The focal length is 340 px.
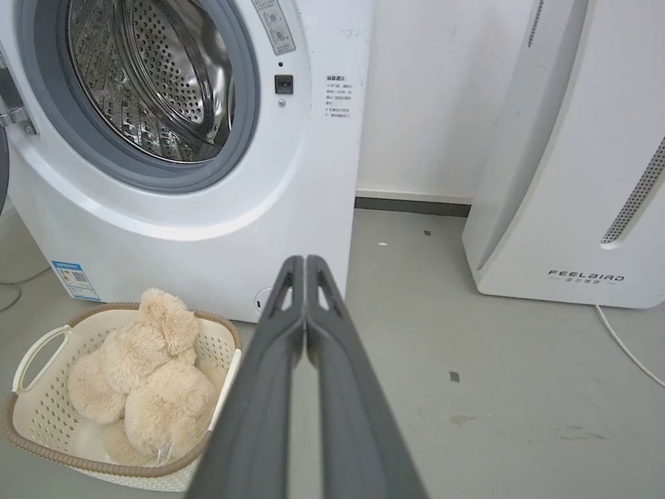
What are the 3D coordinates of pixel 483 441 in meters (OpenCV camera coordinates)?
(0.238, 0.304, 0.560)

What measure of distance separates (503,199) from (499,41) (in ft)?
1.190

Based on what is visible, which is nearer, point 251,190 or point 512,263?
point 251,190

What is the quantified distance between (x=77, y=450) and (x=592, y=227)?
3.039 ft

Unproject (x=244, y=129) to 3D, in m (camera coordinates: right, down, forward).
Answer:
(-0.118, -0.161, 0.443)

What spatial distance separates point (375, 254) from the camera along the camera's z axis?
0.916m

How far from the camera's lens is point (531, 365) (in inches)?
26.44

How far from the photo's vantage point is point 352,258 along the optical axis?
0.897m

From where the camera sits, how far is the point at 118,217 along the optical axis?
552mm

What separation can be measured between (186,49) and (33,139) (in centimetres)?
37.7

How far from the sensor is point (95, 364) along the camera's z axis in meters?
0.491

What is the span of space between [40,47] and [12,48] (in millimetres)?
39

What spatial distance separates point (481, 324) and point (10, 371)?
960 mm

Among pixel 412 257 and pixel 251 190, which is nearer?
pixel 251 190

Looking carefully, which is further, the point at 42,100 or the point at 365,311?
the point at 365,311

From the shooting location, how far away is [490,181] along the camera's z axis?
2.505 ft

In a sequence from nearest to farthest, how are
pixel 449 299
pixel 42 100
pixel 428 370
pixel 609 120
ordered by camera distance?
pixel 42 100, pixel 609 120, pixel 428 370, pixel 449 299

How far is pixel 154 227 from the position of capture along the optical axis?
0.558 meters

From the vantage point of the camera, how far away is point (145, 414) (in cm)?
44.9

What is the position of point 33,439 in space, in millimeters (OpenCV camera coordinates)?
(-400, 256, 406)

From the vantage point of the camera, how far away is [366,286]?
2.696ft

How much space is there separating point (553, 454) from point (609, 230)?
393 millimetres

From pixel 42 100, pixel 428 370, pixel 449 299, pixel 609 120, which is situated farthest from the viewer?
pixel 449 299
